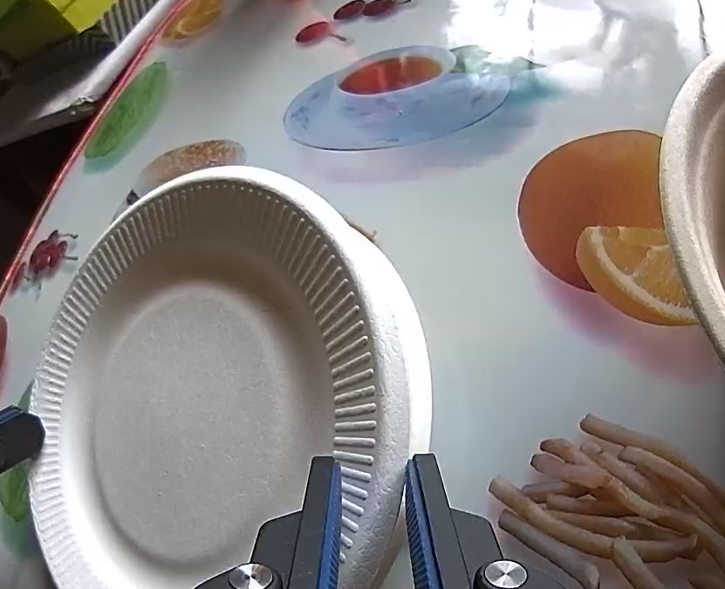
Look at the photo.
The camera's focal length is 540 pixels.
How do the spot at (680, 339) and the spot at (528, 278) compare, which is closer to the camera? Looks like the spot at (680, 339).
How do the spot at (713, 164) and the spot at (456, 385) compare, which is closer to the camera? Looks like the spot at (713, 164).
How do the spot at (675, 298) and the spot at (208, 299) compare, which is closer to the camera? Looks like the spot at (675, 298).
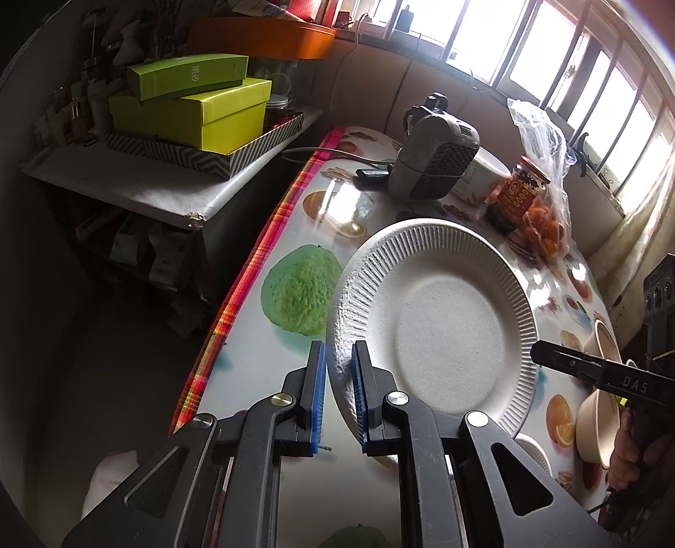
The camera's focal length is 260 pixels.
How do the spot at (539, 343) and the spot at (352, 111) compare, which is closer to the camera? Looks like the spot at (539, 343).
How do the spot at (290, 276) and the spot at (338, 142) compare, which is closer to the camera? Looks like the spot at (290, 276).
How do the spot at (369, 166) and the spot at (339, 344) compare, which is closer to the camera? Looks like the spot at (339, 344).
